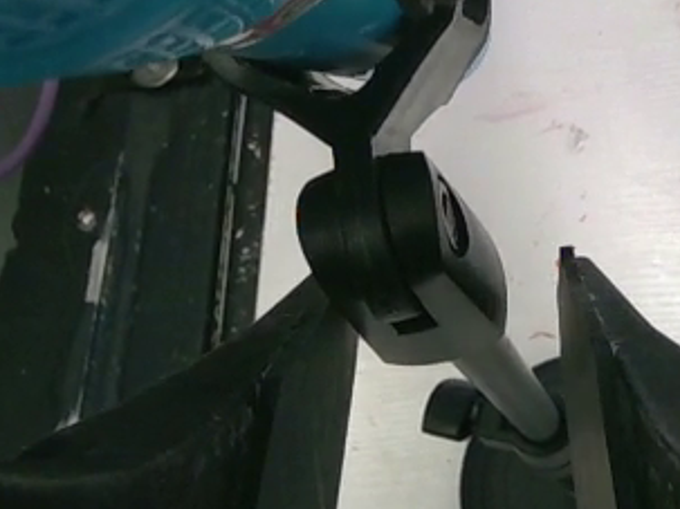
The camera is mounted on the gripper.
the point at x=658, y=59 depth beyond the point at x=216, y=487 (mm): 369
lens-to-point at x=633, y=48 distance (mm): 455
the point at x=315, y=267 depth value (mm): 126
depth to the point at x=205, y=164 (mm): 515
further back: the point at x=3, y=328 or the point at x=160, y=451: point at x=3, y=328
the point at x=658, y=59–the point at x=205, y=164 distance (mm): 259
the point at x=160, y=451 ↔ the point at x=3, y=328 distance (mm): 461
